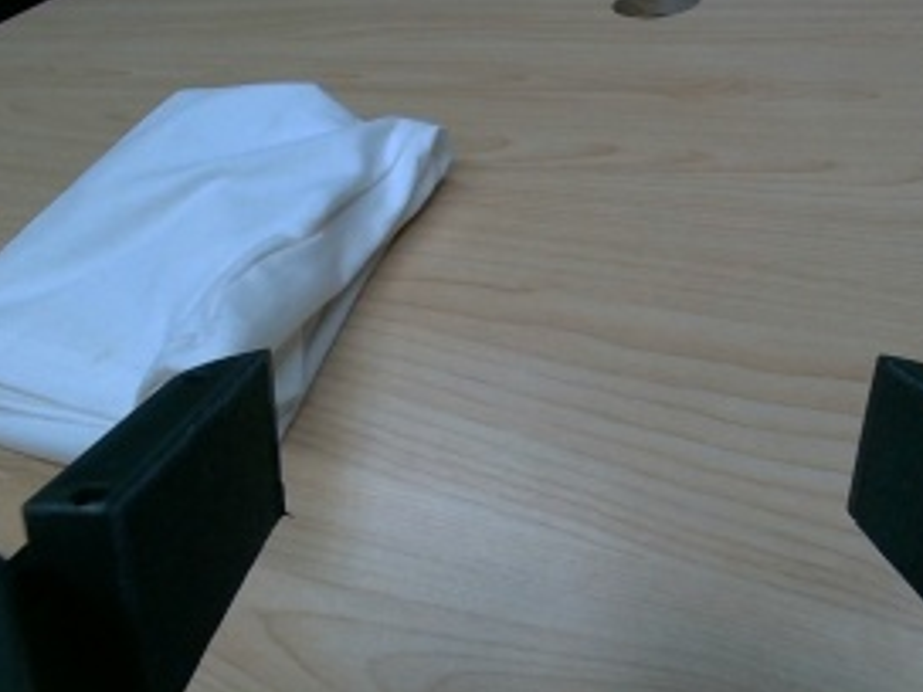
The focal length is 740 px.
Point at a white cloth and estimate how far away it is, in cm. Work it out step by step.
Location: (201, 252)
Opposite edges: (11, 447), (396, 120)
Apparent size = √((396 - 11)² + (447 - 120)²) = 505 px
Physical size ≈ 17.9 cm
Depth = focal length × physical size / apparent size = 740 × 17.9 / 505 = 26.2 cm
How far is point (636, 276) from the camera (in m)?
0.247
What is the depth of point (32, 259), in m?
0.274
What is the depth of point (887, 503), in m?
0.092
